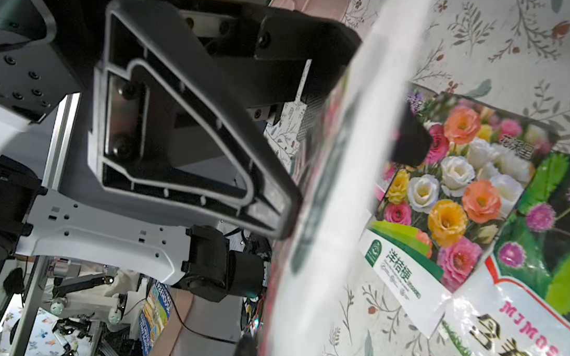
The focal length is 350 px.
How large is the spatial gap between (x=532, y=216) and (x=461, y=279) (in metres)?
0.068

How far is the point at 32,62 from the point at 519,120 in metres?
0.327

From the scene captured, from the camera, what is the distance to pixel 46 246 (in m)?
0.364

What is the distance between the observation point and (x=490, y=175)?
0.924ft

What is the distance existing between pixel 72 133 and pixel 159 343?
551 mm

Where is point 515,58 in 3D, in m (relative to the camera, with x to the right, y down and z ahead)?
(0.182, -0.090, 0.286)

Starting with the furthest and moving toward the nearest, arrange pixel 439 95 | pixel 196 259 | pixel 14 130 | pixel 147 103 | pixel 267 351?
pixel 196 259
pixel 439 95
pixel 14 130
pixel 147 103
pixel 267 351

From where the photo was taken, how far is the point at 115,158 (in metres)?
0.113

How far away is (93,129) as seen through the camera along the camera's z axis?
0.113m

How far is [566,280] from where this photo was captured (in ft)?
0.745

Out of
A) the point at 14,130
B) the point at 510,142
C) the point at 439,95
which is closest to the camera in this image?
the point at 14,130

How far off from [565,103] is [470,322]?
0.518ft

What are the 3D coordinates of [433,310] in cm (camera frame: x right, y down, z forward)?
(12.0, 10.0, 30.0)

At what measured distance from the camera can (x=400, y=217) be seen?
1.163 feet

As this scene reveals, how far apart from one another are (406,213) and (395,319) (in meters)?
0.091

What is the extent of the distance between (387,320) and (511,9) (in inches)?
10.86

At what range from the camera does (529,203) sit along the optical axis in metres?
0.253

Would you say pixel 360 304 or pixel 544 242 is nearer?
pixel 544 242

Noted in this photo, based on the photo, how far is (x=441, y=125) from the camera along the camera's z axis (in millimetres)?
333

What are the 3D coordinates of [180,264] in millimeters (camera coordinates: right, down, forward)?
(-137, 103, 450)

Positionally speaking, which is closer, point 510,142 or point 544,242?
point 544,242

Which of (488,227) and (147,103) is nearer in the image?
(147,103)

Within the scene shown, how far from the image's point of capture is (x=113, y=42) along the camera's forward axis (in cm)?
9.9
